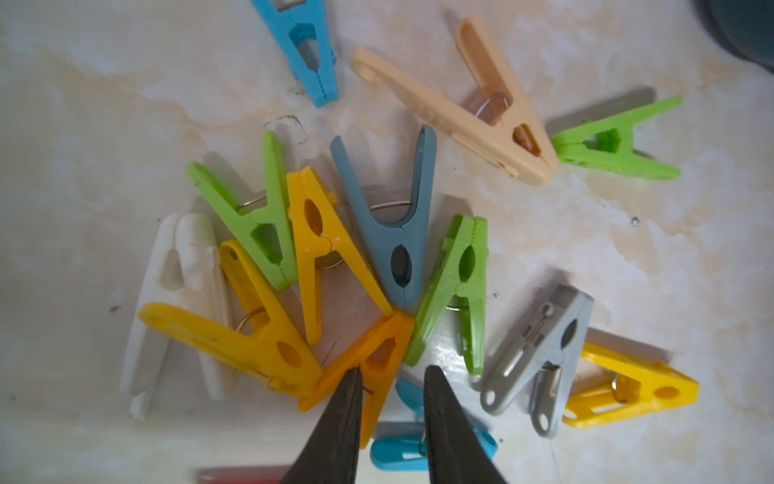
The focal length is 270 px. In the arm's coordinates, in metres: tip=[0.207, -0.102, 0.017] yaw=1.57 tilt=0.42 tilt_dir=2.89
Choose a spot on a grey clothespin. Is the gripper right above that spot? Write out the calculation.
Grey clothespin: pixel (541, 355)
Spot straight below the gripper: (388, 386)
Offset right in the image ≈ 0.057 m
Offset up in the image ≈ 0.008 m
Image right, in the arm's axes = (cos(yaw), sin(yaw)) = (cos(1.57), sin(1.57)) = (0.001, 1.000)
Image up, in the arm's axes = (-sin(yaw), cos(yaw)) = (-1.000, 0.001)
Move = offset right × image right + offset up × image up = 0.057 × (0.001, 1.000) + 0.008 × (-1.000, 0.001) = (-0.008, 0.057) m
Goal = tip + move = (0.207, -0.102) + (-0.008, 0.057) = (0.199, -0.045) m
Length of the move = √((-0.008)² + 0.057²) = 0.058 m
Lined up (within 0.02 m)? 0.058 ≥ 0.02, so no
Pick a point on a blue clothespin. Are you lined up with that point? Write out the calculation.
Blue clothespin: pixel (396, 240)
Spot straight below the gripper: (388, 386)
Offset right in the image ≈ 0.003 m
Offset up in the image ≈ 0.049 m
Image right, in the arm's axes = (cos(yaw), sin(yaw)) = (cos(1.57), sin(1.57)) = (0.001, 1.000)
Image up, in the arm's axes = (-sin(yaw), cos(yaw)) = (-1.000, 0.001)
Move = offset right × image right + offset up × image up = 0.003 × (0.001, 1.000) + 0.049 × (-1.000, 0.001) = (-0.049, 0.003) m
Goal = tip + move = (0.207, -0.102) + (-0.049, 0.003) = (0.158, -0.099) m
Length of the move = √((-0.049)² + 0.003²) = 0.049 m
Lined up (within 0.02 m)? 0.049 ≥ 0.02, so no
